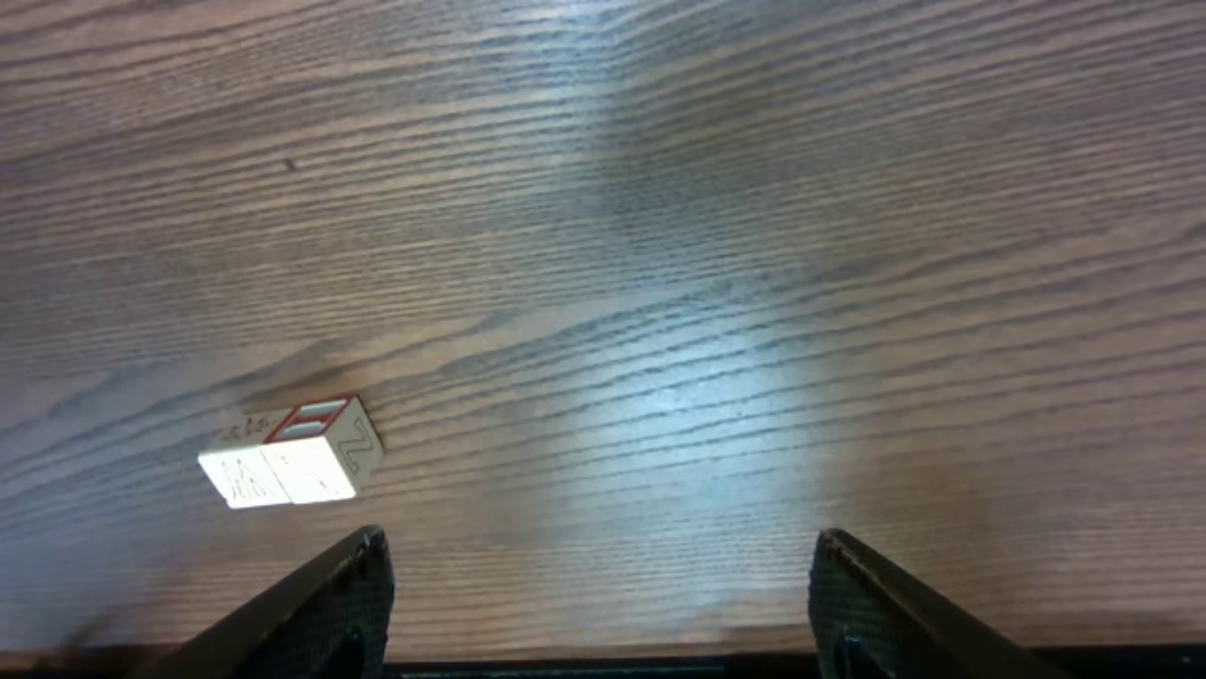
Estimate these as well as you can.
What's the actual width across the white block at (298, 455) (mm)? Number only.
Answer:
40
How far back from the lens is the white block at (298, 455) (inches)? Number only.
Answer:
9.3
